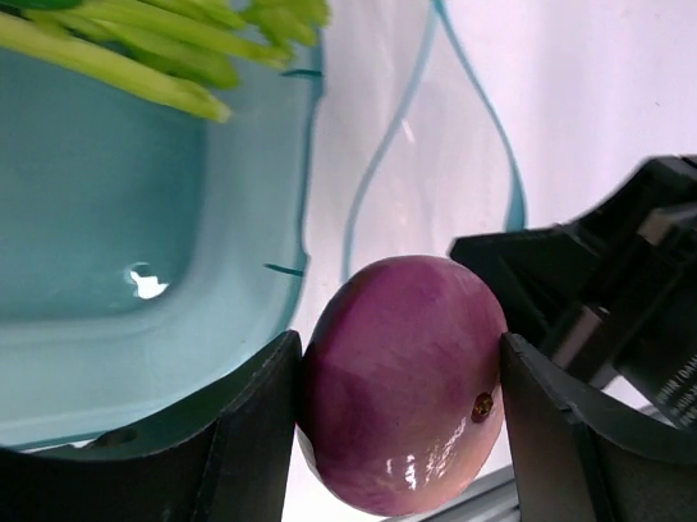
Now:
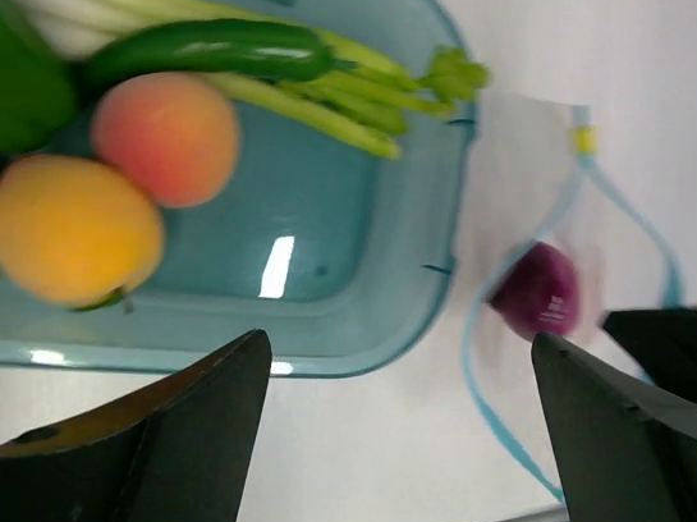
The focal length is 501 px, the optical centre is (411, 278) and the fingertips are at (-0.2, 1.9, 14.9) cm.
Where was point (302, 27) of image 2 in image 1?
out of view
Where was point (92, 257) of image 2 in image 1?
out of view
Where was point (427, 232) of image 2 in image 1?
[272, 214]
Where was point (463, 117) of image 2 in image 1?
[306, 67]
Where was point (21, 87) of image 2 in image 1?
out of view
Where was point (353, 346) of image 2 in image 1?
[184, 375]
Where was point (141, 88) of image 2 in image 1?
out of view
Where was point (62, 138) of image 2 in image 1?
out of view
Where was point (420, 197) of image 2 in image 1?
[258, 173]
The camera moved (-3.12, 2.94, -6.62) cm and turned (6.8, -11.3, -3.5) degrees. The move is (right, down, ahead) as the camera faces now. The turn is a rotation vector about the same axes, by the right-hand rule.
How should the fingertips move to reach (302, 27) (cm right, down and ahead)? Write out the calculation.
Same point in image 1: out of view, so can't triangulate
Depth by eye ≈ 29.9 cm
Right of the camera ≈ -6.6 cm
Down from the camera ≈ -15.2 cm
From the fingertips = (right, down, depth) − fingertips = (-6.6, -15.2, 29.9) − (-0.2, 1.9, 14.9) = (-6.4, -17.1, 15.0) cm
Would the fingertips close on that exact spot? no
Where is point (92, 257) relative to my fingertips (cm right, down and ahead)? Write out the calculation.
Same point in image 1: out of view, so can't triangulate
Depth by eye ≈ 24.7 cm
Right of the camera ≈ -15.9 cm
Down from the camera ≈ -1.1 cm
From the fingertips = (right, down, depth) − fingertips = (-15.9, -1.1, 24.7) − (-0.2, 1.9, 14.9) = (-15.7, -3.0, 9.8) cm
Would the fingertips close on that exact spot? no
